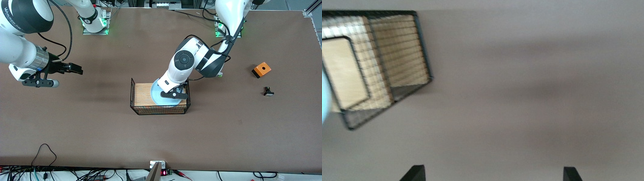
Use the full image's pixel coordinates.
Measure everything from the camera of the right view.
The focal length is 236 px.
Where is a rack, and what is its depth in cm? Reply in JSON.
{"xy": [377, 62], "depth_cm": 38.2}
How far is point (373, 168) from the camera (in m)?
0.66
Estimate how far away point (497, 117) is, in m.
0.55
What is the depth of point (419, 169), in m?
0.14
